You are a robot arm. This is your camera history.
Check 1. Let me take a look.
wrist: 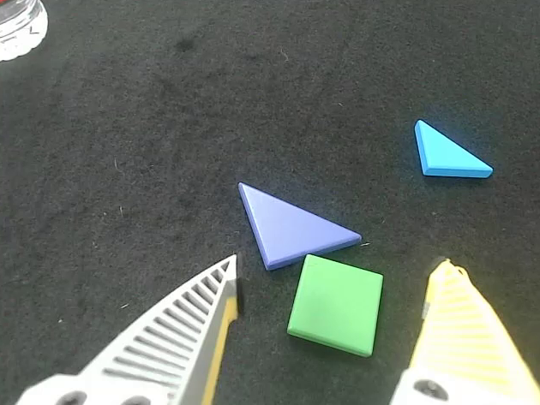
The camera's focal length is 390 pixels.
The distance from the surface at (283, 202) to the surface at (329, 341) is 6.6 cm.
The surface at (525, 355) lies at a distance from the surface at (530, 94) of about 16.1 cm.
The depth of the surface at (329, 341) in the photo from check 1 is 15.9 cm.
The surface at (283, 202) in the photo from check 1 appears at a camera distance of 18.9 cm.
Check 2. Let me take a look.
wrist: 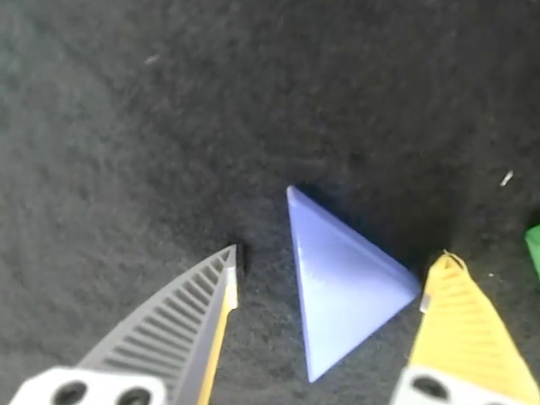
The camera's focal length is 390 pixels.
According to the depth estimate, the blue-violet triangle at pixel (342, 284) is 11.3 cm from the camera.
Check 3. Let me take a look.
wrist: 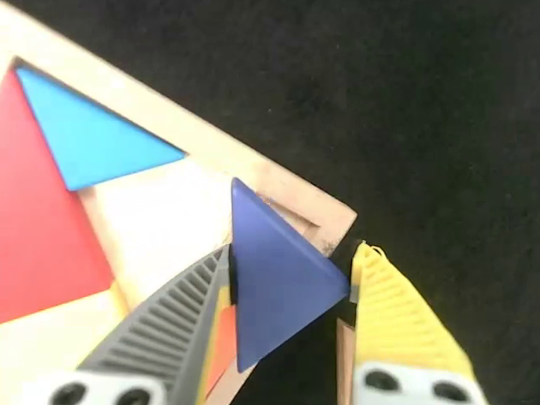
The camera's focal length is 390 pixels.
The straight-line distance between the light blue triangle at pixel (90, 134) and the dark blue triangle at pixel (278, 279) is 7.3 cm.
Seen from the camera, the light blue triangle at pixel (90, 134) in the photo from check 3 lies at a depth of 11.8 cm.
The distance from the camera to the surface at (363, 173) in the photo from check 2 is 10.3 cm.
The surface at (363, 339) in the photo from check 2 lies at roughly 12.1 cm from the camera.
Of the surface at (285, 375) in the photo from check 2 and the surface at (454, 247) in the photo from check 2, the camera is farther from the surface at (285, 375) in the photo from check 2.
